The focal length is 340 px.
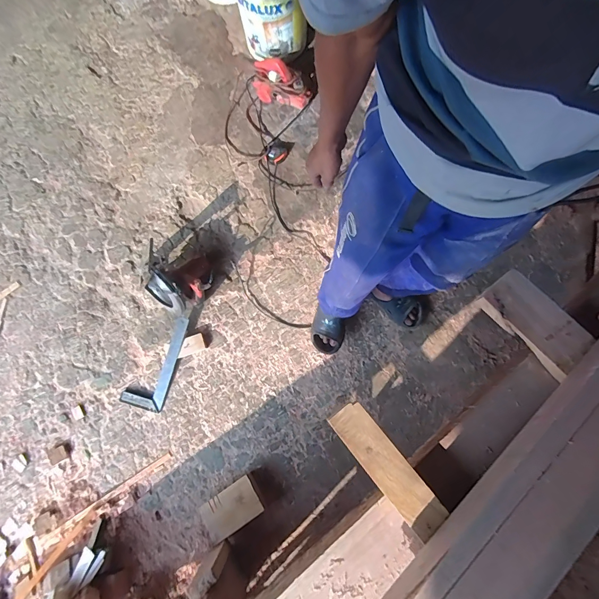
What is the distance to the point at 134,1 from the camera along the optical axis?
1638 mm

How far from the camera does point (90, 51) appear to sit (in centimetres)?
155.5

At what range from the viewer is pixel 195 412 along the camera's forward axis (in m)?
1.232

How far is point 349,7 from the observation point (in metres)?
0.297

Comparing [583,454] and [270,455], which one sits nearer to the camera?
[583,454]

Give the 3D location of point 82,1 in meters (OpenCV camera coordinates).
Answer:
(-1.037, -1.423, 1.638)

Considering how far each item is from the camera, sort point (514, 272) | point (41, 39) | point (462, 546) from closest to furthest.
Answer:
point (462, 546)
point (514, 272)
point (41, 39)

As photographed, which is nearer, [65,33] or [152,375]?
[152,375]

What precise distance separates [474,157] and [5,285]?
165.1 cm

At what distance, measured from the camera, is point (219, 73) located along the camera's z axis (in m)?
1.511

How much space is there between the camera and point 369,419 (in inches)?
20.86

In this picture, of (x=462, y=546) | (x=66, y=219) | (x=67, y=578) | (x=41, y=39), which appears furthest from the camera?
(x=41, y=39)

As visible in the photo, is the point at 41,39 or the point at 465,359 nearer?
the point at 465,359

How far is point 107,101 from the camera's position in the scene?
1503 millimetres

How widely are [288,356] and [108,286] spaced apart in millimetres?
753

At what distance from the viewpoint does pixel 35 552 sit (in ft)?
3.698

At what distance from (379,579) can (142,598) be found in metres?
0.993

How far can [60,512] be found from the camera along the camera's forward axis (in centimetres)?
115.9

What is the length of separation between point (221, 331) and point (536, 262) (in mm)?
1211

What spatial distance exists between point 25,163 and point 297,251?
1233 millimetres

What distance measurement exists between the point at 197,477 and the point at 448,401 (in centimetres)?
90.7

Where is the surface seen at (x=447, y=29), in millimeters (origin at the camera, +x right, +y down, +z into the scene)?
(104, -190, 241)

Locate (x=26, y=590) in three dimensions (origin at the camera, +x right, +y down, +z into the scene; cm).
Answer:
(-84.8, 90.2, 106.3)
